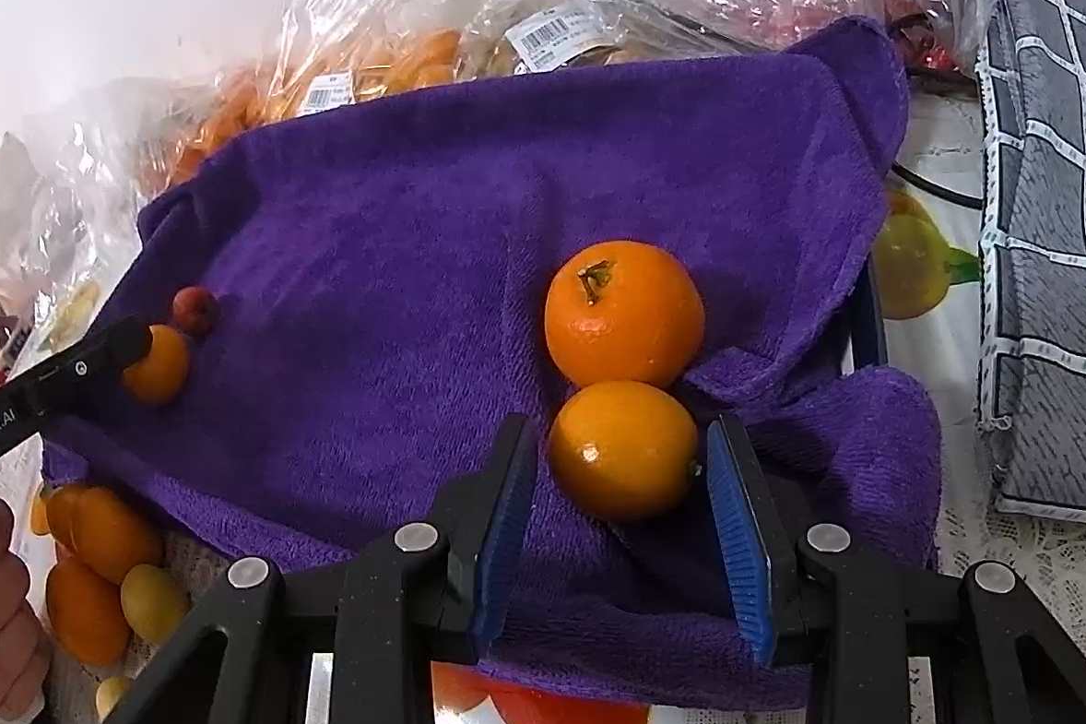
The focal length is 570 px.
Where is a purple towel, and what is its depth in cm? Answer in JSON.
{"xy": [377, 251], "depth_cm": 22.7}
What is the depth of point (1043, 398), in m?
0.108
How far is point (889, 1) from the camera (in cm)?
21.1
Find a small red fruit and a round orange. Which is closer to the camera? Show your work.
Small red fruit: pixel (193, 313), depth ~ 20.6 cm
Round orange: pixel (622, 309), depth ~ 13.7 cm
Depths: 13.7 < 20.6
Closer: round orange
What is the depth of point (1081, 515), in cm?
9.4
